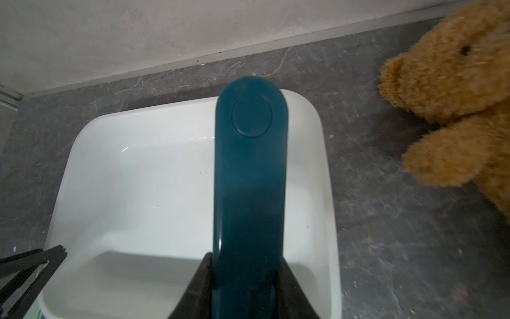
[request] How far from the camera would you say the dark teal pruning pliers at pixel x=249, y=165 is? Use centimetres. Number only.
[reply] 7.3
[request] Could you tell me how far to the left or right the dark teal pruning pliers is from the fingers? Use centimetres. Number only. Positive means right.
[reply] 0.1
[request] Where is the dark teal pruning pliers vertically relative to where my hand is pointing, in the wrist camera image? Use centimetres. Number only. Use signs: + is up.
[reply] 5.3
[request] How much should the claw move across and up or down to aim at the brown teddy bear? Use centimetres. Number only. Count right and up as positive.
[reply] (20.7, 6.1)
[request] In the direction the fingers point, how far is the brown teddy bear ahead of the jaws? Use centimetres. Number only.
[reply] 12.3
